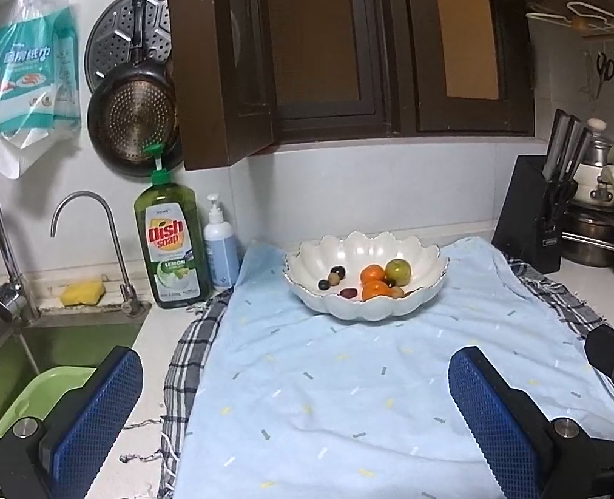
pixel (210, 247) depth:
67.2 cm
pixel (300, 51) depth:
77.1 cm
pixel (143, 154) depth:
62.1 cm
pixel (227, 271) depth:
69.2 cm
